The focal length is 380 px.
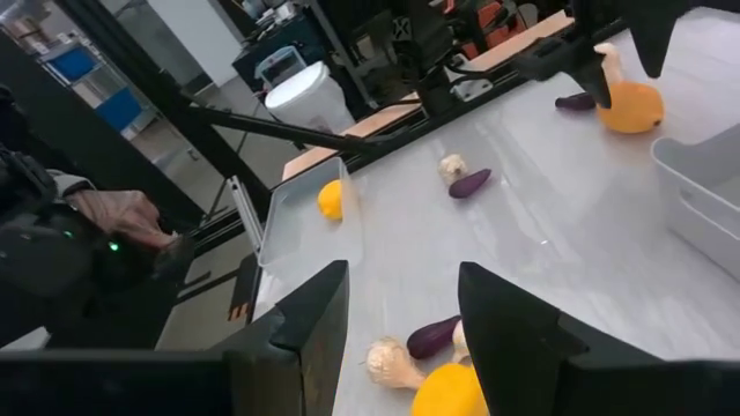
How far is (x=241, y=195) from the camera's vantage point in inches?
25.01

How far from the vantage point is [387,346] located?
0.33 meters

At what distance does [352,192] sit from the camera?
565mm

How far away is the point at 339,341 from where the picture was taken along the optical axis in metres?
0.09

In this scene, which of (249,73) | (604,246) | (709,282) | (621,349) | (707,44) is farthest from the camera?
(249,73)

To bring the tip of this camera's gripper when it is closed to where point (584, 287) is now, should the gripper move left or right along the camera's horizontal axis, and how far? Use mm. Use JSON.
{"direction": "right", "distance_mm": 173}

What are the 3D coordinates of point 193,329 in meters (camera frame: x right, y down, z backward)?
(-1.015, 0.686, -2.141)

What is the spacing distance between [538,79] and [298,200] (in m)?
0.40

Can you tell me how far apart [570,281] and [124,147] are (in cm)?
333.0

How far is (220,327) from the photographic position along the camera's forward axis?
6.645ft

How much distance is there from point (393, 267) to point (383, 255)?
0.096 ft

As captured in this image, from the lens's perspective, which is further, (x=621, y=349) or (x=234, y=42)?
(x=234, y=42)

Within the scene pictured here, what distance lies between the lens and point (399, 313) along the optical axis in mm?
397

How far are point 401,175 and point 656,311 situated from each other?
0.37 m

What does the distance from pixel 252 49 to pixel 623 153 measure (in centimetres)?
242.0

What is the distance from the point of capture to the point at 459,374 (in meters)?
0.28

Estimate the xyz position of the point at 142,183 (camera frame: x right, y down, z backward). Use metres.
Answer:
(-1.770, -0.214, -2.895)

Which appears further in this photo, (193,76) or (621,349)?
(193,76)

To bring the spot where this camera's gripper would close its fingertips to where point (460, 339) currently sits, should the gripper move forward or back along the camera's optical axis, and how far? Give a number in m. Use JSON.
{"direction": "forward", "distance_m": 0.205}

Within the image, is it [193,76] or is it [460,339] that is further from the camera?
[193,76]

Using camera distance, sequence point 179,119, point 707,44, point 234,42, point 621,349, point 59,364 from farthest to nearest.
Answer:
1. point 234,42
2. point 179,119
3. point 707,44
4. point 621,349
5. point 59,364

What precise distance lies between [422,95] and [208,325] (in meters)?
1.97

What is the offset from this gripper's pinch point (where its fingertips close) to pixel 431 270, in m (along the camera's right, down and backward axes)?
(0.057, 0.048, -0.306)

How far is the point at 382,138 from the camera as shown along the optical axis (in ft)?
2.13

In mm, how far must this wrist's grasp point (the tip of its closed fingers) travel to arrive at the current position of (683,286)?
287

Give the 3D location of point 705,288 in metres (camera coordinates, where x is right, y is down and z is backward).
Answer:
(0.247, 0.057, -0.273)

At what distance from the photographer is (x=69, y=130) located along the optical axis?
258.6cm
